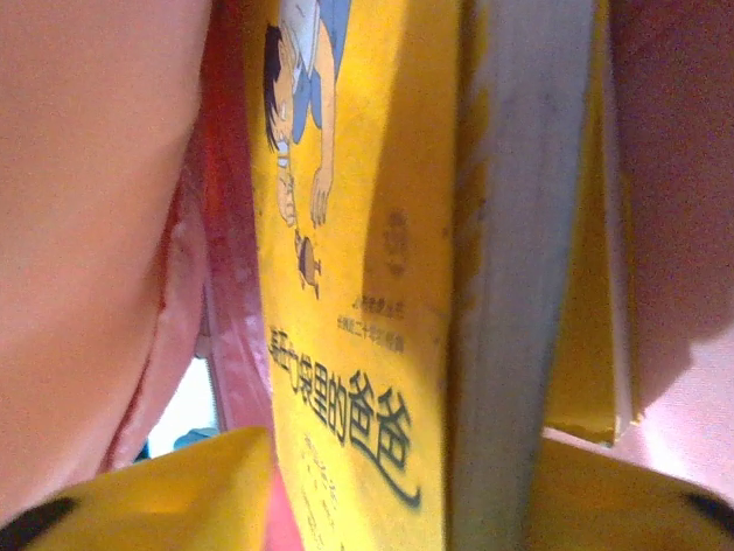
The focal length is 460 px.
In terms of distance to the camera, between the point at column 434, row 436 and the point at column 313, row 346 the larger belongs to the point at column 313, row 346.
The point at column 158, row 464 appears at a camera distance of 7.4 cm.
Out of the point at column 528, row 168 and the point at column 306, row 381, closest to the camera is the point at column 528, row 168.
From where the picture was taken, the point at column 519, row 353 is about 6.3 cm away.
